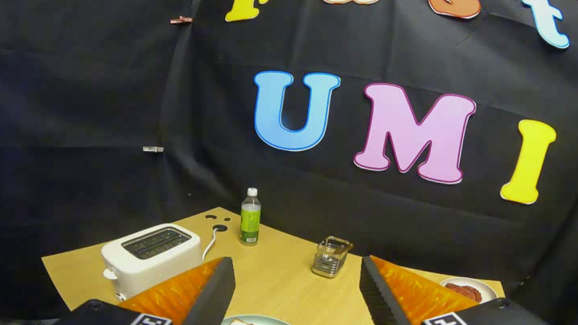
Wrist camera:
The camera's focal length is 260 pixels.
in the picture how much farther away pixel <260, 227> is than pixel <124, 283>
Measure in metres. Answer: 0.573 metres
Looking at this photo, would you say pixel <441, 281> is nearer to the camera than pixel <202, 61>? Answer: yes
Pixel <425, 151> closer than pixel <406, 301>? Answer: no
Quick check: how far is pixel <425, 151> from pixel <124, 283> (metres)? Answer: 0.842 metres
